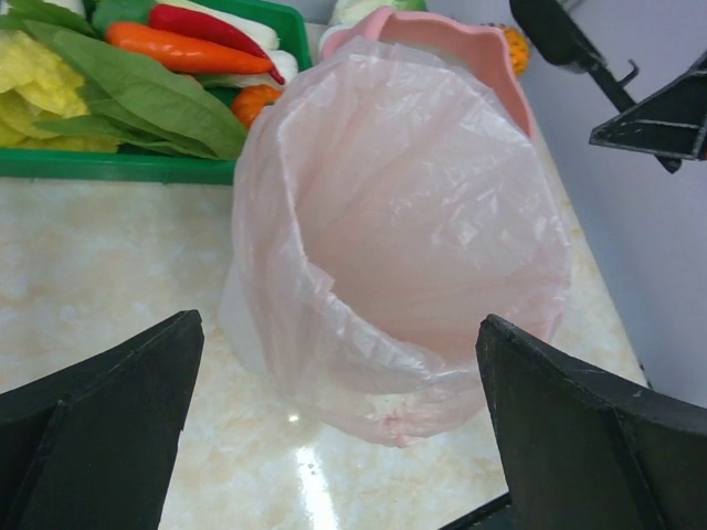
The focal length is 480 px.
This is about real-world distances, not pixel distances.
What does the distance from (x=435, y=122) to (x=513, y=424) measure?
11.08 inches

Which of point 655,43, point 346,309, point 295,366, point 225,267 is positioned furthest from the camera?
point 655,43

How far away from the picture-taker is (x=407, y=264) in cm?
40.4

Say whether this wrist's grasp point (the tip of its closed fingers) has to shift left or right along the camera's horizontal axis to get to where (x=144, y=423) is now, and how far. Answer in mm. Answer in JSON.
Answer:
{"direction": "left", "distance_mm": 41}

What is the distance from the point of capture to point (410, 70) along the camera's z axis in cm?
32.9

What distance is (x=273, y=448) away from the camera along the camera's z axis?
48.2cm

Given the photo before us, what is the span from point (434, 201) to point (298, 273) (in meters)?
0.18

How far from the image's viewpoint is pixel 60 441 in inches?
2.87

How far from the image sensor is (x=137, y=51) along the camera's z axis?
0.45 metres

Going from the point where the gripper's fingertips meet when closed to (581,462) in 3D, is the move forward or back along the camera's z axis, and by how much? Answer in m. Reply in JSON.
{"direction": "back", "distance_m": 0.063}

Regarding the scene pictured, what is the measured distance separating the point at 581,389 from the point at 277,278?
0.613 ft

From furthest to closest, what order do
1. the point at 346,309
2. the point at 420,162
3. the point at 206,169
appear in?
the point at 206,169, the point at 420,162, the point at 346,309

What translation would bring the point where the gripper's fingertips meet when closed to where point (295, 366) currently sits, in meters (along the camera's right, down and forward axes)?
(-0.030, 0.042, 0.142)

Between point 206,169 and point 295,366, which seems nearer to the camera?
point 295,366

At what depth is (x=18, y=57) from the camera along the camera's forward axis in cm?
39.2

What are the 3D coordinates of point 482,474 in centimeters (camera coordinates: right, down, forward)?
(15.7, 25.7, 58.9)

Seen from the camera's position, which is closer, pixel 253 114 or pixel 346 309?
pixel 346 309

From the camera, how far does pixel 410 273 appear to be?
15.91 inches

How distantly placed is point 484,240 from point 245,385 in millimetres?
283

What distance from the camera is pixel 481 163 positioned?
0.37 m

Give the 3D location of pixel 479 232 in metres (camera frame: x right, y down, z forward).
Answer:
(0.097, -0.025, 0.371)

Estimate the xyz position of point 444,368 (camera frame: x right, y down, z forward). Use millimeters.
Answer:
(49, 56, 259)

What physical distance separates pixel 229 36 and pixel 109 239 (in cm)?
25.3

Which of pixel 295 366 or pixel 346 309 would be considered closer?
pixel 346 309

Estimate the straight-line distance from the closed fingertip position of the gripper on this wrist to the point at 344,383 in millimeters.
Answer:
148

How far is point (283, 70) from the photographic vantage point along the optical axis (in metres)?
0.57
